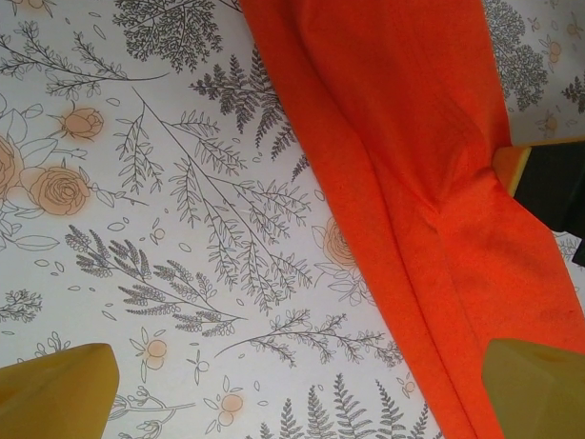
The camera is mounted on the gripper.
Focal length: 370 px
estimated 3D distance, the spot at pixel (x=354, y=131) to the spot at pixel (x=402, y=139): 3.1 centimeters.
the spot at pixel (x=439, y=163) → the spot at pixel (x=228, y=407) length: 20.7 centimeters.
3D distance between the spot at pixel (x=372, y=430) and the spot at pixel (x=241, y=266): 14.8 centimeters.
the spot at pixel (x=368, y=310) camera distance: 25.2 centimeters.
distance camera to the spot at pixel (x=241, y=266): 22.9 centimeters.
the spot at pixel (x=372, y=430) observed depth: 25.3 centimeters.
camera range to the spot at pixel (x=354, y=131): 24.0 centimeters.
